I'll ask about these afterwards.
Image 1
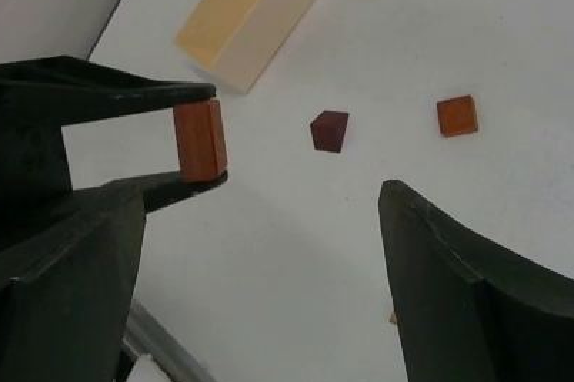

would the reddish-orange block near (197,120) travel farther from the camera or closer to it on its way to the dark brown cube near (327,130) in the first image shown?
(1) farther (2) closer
1
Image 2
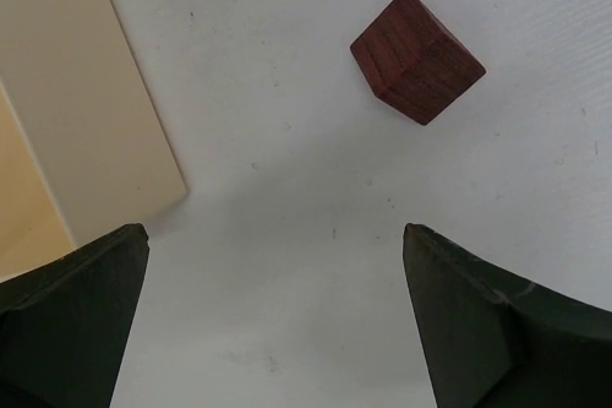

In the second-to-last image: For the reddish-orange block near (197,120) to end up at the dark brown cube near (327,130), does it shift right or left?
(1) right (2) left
1
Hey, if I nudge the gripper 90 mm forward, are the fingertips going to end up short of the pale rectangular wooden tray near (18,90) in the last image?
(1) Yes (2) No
2
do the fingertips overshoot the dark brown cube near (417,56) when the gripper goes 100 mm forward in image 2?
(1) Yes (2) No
1
